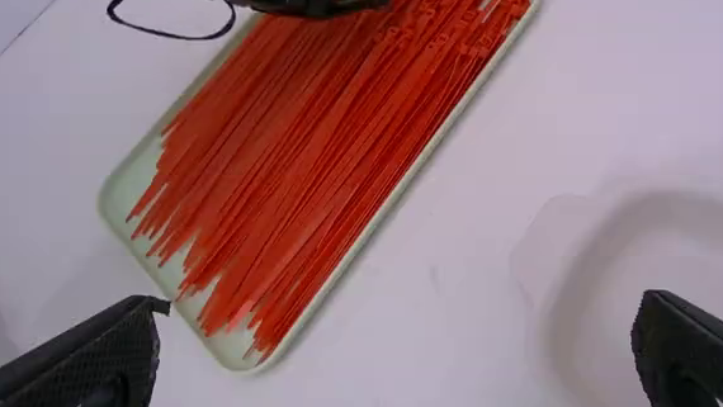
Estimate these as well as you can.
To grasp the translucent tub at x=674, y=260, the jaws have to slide right.
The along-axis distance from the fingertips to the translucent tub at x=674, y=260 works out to 14.8 cm.
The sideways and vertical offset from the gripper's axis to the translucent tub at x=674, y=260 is 15.3 cm to the right and 10.7 cm down.
